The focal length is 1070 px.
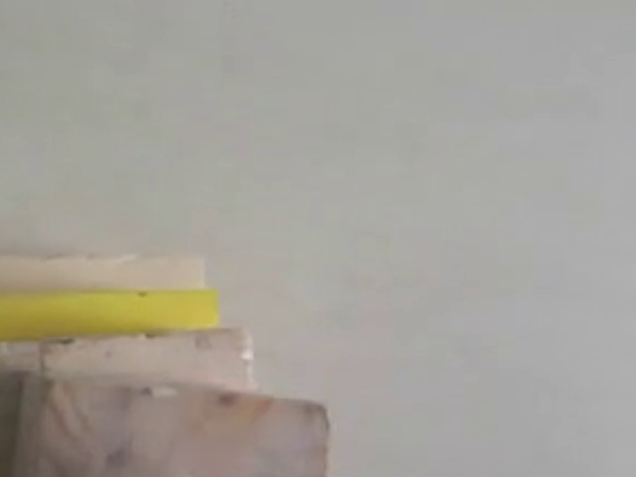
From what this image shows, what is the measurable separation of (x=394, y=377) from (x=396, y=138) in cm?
8.7

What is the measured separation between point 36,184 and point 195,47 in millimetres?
75

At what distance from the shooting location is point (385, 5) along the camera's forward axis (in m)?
0.403

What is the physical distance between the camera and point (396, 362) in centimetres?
39.4

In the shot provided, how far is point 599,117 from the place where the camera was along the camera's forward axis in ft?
1.406

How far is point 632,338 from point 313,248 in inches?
5.11

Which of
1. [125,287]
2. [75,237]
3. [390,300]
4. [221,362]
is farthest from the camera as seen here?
[390,300]

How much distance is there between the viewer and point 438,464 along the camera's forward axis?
1.299 ft

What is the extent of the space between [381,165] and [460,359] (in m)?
0.077

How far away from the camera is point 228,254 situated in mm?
376

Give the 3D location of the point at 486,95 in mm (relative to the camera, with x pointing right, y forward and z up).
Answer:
(61, 414, 53)

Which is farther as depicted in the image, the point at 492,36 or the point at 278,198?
the point at 492,36

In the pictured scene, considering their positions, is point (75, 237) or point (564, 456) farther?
point (564, 456)

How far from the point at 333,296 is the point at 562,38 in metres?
0.133

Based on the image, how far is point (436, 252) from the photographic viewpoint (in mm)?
403

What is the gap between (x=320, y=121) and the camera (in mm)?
392

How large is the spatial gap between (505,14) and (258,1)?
9.5cm

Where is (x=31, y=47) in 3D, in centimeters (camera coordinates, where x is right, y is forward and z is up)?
(-9.7, 35.9, 6.5)

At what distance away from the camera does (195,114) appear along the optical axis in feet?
1.235

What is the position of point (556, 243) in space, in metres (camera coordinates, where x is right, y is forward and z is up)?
(0.088, 0.419, -0.002)

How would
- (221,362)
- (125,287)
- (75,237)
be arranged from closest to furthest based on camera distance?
(221,362) < (125,287) < (75,237)

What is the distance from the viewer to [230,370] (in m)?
0.179
